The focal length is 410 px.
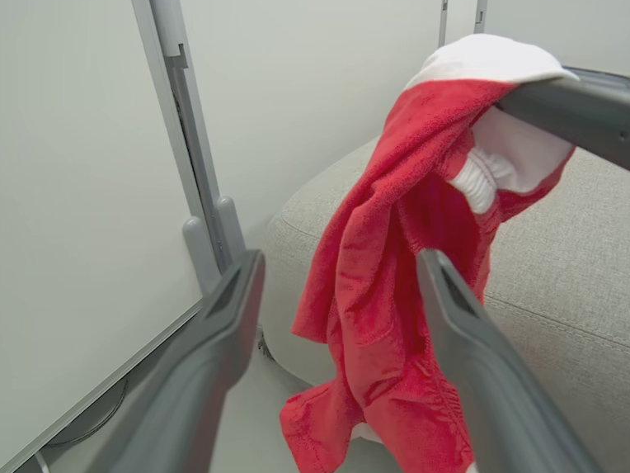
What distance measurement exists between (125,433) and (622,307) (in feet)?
1.184

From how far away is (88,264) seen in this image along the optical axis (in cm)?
57.3

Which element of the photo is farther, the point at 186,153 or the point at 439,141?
the point at 186,153

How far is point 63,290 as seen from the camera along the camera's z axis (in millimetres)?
552

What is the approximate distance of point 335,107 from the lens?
0.972 m

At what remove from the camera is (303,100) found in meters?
0.864

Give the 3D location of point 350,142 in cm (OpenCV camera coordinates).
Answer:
(9.4, -25.3, 107.8)

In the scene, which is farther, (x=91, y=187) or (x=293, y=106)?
(x=293, y=106)

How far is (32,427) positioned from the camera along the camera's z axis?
56.0cm

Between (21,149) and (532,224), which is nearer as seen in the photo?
(532,224)

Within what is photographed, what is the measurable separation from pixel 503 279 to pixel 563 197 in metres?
0.142

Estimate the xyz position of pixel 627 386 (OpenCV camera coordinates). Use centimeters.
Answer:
(23.5, 11.4, 28.0)

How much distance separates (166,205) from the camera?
0.653m

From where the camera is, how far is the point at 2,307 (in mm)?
495

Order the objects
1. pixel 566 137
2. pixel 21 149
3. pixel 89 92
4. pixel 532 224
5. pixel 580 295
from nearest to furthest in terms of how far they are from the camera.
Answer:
pixel 566 137 → pixel 580 295 → pixel 532 224 → pixel 21 149 → pixel 89 92

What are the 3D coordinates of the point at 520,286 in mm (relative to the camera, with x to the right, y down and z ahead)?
(178, 43, 335)

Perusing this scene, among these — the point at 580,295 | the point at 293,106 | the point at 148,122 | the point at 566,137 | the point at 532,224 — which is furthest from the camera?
the point at 293,106

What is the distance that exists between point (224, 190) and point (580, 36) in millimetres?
1134

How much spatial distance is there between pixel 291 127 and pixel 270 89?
0.101 meters

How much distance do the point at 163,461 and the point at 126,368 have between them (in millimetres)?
691

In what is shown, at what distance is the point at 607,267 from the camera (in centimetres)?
32.4

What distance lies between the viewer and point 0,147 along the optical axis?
1.489 feet

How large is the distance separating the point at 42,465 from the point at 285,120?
0.703 metres
